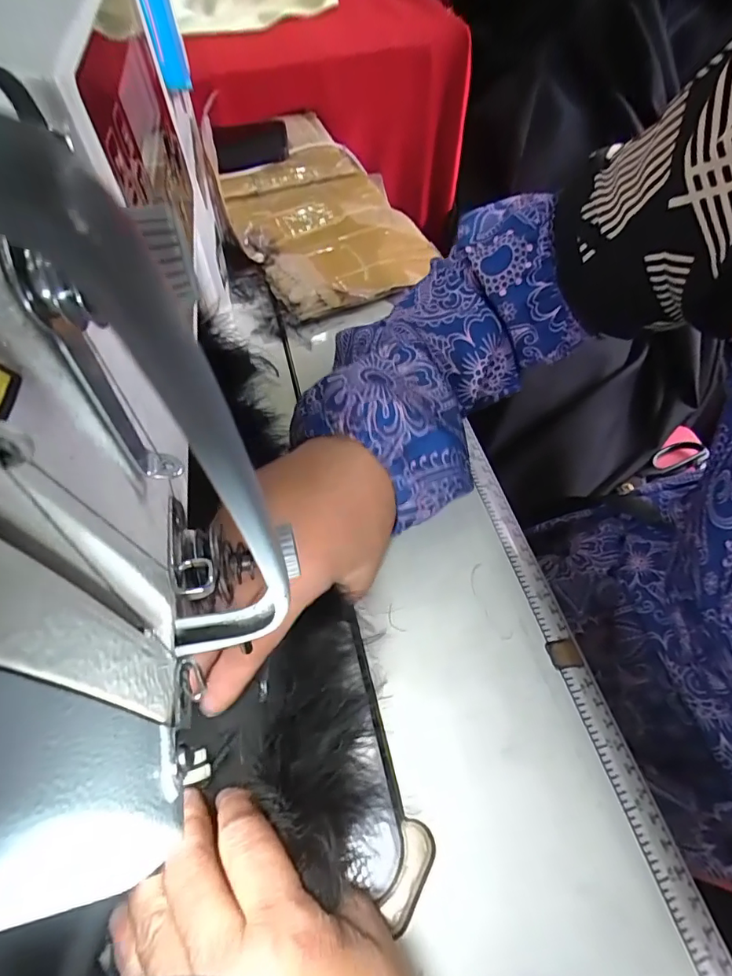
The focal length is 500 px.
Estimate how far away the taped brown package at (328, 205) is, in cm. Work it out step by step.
Opposite edges: (282, 119), (414, 285)
Physical size ≈ 20.5 cm
Size in pixels = √((414 - 282)² + (285 - 119)²) = 212 px
Distance from the camera = focal length · physical size / size in pixels = 500 · 20.5 / 212 = 48.3 cm
